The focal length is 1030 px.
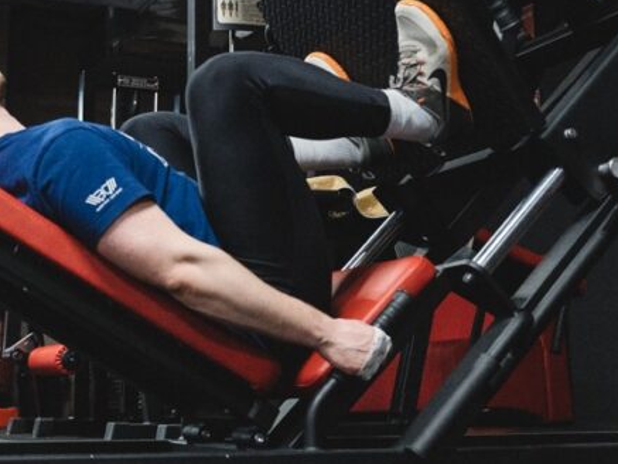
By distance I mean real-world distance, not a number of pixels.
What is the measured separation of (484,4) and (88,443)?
1.06 meters

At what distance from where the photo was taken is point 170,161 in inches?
79.1

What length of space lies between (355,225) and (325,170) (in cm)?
52

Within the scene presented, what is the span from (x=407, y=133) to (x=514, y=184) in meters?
0.36

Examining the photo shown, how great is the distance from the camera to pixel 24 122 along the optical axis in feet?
23.5

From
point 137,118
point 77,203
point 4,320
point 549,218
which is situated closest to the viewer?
point 77,203

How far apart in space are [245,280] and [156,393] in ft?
1.11

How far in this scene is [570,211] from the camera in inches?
181

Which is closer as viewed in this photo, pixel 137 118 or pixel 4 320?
pixel 137 118

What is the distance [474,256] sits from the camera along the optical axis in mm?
1792

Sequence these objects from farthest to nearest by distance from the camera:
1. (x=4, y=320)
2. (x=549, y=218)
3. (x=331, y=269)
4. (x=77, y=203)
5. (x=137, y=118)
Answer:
(x=4, y=320)
(x=549, y=218)
(x=137, y=118)
(x=331, y=269)
(x=77, y=203)

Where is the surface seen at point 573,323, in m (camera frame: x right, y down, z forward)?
(1.14, 0.39, 4.59)

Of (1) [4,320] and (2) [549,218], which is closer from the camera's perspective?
(2) [549,218]

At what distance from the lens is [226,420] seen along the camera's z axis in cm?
208

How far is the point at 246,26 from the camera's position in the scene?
164 inches

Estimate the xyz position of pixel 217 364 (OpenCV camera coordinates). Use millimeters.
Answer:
(-143, 202, 1602)

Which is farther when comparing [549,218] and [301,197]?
[549,218]

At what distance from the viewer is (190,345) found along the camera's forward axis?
1577mm

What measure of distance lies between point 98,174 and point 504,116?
783 mm

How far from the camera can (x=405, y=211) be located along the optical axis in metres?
2.11

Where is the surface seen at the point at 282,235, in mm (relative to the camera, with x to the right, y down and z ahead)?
(-44, 5, 1653)

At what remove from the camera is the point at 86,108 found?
6201mm

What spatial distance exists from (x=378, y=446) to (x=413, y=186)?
0.51m
